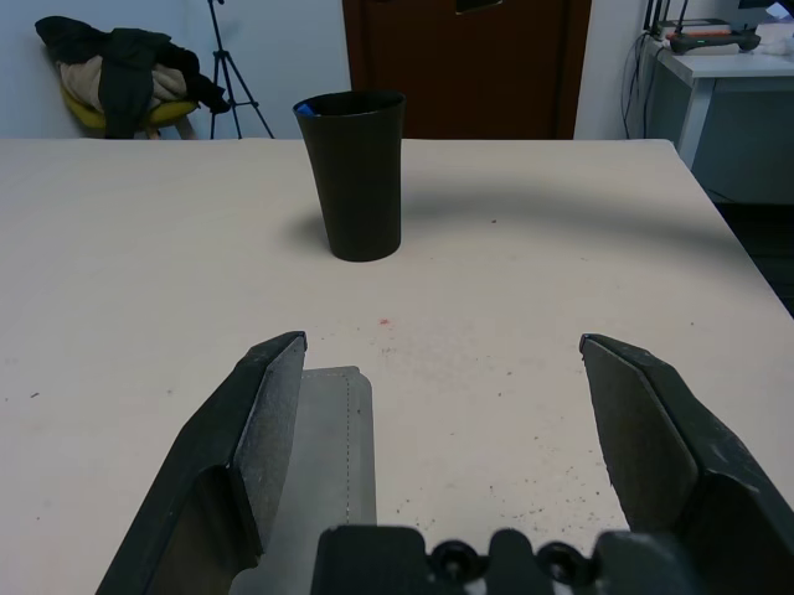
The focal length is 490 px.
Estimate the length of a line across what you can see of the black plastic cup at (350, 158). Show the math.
Real size ≈ 13.3 cm
Endpoints: (348, 92), (354, 260)
Size in the image = √((354 - 348)² + (260 - 92)²) = 168 px
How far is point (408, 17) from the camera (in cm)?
188.6
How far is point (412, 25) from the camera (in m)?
1.90
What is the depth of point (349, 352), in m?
0.29
